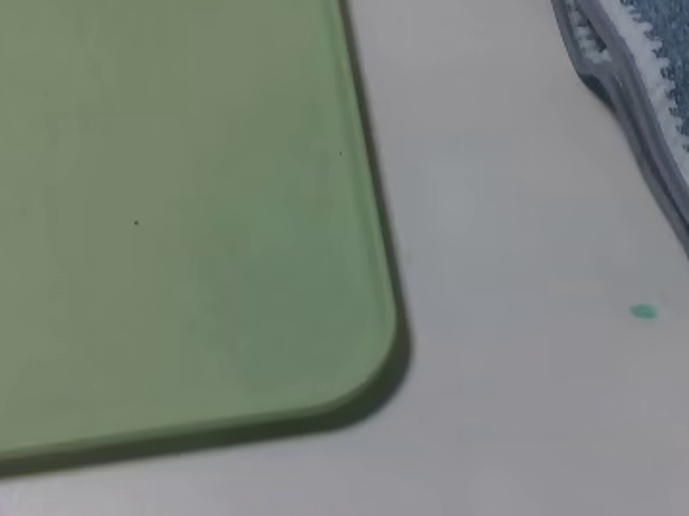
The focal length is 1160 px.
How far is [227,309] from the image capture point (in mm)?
410

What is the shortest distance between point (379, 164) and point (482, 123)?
0.151 ft

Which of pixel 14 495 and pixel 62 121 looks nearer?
pixel 14 495

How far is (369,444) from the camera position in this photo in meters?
0.385

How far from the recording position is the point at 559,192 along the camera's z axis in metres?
0.438

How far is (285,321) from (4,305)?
0.096m

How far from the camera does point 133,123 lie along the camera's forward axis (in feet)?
1.491

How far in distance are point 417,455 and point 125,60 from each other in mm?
202

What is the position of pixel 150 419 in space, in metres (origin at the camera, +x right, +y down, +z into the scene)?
(-0.063, 0.053, 0.389)

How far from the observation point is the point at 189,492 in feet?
1.242

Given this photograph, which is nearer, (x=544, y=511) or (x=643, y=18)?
(x=544, y=511)

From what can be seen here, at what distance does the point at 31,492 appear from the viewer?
4.44 inches

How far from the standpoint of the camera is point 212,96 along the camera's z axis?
0.462 metres

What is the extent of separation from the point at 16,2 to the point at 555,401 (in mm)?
273

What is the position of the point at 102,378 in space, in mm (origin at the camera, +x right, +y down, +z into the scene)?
(-80, 40, 398)

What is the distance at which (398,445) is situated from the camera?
385 mm

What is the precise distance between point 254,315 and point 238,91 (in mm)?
102

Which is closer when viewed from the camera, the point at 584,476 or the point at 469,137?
the point at 584,476

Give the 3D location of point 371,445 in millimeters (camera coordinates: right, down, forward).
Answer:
(9, 62, 385)

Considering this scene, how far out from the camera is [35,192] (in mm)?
438
